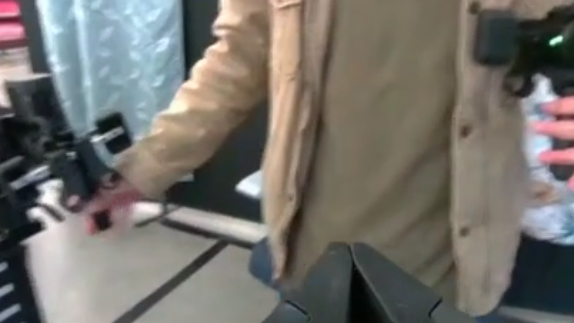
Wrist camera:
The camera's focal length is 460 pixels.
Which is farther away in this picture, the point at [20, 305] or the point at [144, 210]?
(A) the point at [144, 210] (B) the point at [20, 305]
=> (A)
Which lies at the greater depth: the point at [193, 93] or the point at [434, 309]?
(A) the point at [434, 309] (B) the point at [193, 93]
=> (B)
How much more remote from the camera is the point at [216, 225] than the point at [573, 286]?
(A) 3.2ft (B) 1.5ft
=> (A)
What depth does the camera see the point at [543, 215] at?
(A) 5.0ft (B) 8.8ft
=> (A)
